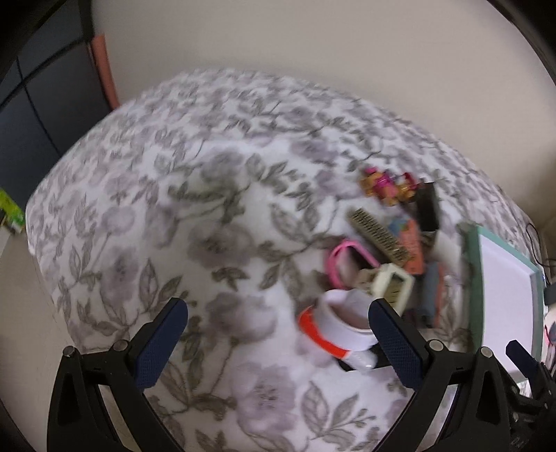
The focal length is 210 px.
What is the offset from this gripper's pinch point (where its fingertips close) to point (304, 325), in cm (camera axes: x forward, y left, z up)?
(3.3, -2.2, -3.6)

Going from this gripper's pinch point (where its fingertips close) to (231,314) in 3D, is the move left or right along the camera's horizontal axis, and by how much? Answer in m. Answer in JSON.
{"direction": "left", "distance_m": 0.041}

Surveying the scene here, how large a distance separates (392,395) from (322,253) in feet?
0.546

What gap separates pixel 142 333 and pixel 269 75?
2.003ft

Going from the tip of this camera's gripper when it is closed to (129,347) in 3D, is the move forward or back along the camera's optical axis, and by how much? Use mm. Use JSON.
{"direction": "back", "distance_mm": 71}

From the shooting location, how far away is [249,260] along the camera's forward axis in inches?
8.10

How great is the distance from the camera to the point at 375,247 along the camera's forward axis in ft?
0.715

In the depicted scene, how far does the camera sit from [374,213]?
240 mm

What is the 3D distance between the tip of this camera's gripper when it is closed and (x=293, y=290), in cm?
6.6

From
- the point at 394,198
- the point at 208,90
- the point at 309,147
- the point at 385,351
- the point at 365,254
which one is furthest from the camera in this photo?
the point at 208,90

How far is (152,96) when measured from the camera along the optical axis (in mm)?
411

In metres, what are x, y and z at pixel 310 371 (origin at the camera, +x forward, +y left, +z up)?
(0.158, -0.028, -0.115)

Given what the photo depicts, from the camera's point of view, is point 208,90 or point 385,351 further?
point 208,90

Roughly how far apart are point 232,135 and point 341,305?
285 mm

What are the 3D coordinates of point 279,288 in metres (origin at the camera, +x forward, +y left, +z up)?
(0.194, -0.002, -0.046)

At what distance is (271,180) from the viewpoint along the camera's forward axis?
25.6 centimetres

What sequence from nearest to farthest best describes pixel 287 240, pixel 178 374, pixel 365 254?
pixel 178 374 < pixel 365 254 < pixel 287 240

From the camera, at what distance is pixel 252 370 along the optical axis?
15.7cm

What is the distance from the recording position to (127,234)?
0.700 feet

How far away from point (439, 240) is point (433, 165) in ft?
0.658

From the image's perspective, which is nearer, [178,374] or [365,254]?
[178,374]

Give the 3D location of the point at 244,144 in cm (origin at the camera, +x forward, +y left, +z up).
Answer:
(28.9, 4.8, 13.8)

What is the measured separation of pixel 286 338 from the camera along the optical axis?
172 mm

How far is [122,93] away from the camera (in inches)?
30.92

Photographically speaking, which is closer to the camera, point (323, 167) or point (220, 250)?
point (220, 250)

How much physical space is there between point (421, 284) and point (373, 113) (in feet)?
1.213

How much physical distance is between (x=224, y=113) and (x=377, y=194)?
30.0 centimetres
